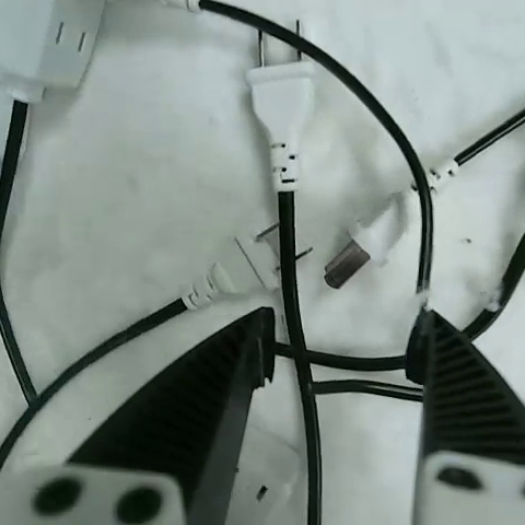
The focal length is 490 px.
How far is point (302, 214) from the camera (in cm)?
17.1
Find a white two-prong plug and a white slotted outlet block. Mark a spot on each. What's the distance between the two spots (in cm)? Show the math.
White two-prong plug: pixel (281, 104), depth ≈ 15.4 cm
White slotted outlet block: pixel (22, 45), depth ≈ 15.5 cm
Gap across the image ≈ 8.3 cm
Depth gap = 15.5 − 15.4 = 0.1 cm
Distance = √(gap across the image² + depth gap²) = √(8.3² + 0.1²) = 8.3 cm
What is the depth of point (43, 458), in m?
0.219
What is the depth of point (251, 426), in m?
0.191
